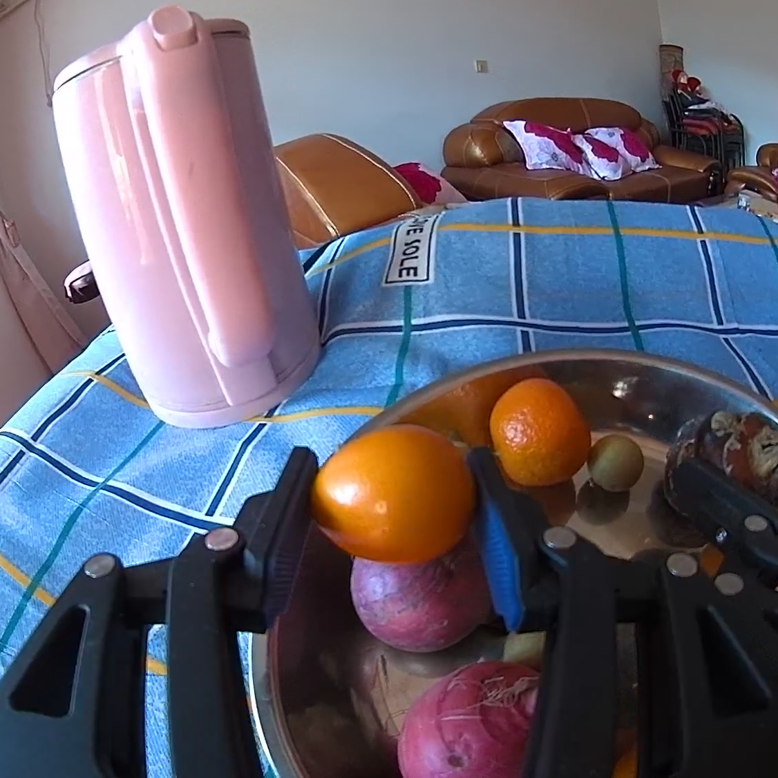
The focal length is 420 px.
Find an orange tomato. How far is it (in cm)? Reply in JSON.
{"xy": [393, 495], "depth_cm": 9.0}
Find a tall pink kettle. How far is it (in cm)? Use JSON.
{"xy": [162, 124], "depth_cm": 11.1}
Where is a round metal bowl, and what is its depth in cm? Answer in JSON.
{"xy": [331, 695], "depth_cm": 10.0}
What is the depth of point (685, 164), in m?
2.38
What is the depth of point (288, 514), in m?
0.09
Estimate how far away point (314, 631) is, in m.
0.11
